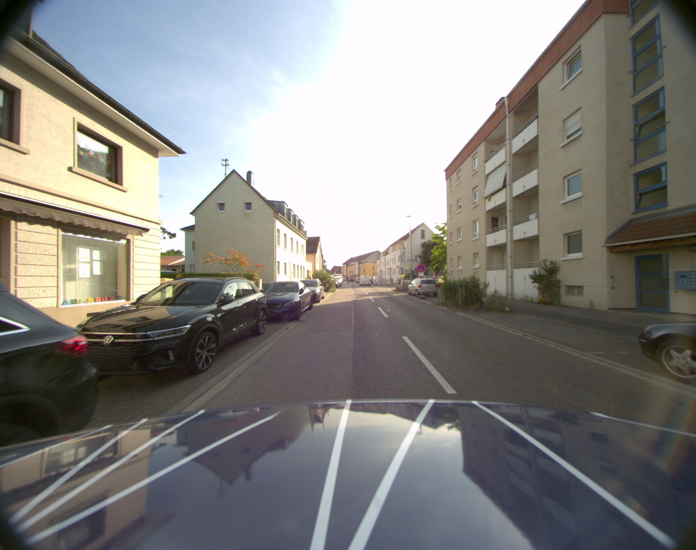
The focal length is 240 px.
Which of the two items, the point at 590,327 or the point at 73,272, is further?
the point at 590,327

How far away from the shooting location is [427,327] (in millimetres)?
8345

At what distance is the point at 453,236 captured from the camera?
2507 centimetres

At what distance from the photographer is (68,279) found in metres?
7.09

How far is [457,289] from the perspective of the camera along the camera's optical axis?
12.3 m

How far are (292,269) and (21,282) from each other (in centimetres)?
2465

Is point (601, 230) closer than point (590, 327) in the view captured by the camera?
No

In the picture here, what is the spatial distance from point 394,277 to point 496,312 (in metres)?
49.9

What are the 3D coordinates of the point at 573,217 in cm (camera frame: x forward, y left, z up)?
(1129, -1036, 278)

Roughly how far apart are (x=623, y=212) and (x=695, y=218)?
79.4 inches

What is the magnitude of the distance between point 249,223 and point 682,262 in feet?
88.0

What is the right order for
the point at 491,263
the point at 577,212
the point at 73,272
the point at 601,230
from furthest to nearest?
1. the point at 491,263
2. the point at 577,212
3. the point at 601,230
4. the point at 73,272

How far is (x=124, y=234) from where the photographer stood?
27.1ft

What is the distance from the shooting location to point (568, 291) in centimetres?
1175

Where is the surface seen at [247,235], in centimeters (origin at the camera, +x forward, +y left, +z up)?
(2405, 1000, 412)

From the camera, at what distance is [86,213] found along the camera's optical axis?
730cm

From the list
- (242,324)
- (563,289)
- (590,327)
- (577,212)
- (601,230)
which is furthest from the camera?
(563,289)

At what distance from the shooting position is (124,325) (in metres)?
3.71

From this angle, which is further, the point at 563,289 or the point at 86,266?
the point at 563,289

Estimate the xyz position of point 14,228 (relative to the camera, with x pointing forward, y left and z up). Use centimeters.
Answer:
(576, 790, 115)

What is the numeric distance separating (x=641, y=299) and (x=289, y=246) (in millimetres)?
27459

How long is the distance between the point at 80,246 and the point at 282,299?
20.9ft

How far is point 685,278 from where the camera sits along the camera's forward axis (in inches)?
324
